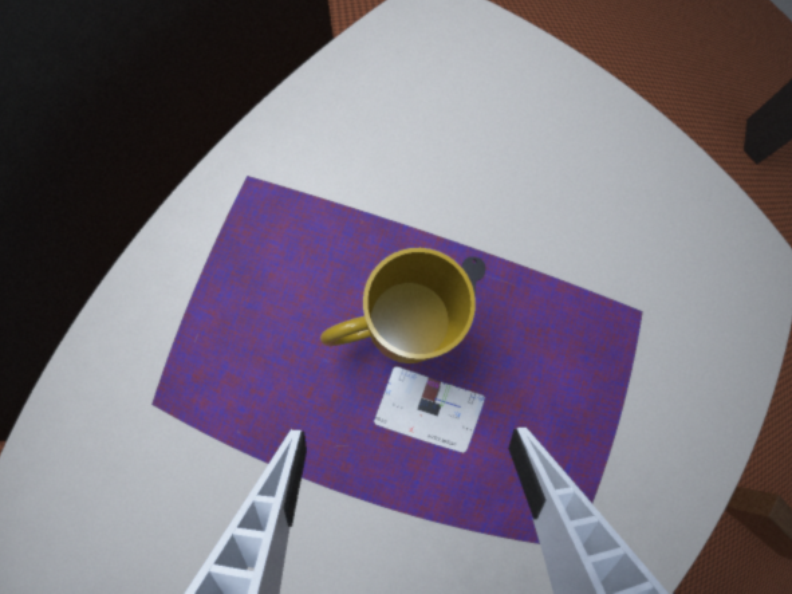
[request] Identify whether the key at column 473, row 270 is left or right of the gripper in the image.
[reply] right
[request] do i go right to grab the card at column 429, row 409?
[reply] yep
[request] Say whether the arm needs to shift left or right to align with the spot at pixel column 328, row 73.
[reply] left
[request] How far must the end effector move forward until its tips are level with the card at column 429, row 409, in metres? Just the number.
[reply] 0.192
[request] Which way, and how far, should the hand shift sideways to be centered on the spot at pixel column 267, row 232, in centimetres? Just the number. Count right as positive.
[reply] -11.6
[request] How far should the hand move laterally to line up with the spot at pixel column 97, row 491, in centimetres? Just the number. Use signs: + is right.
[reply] -30.9
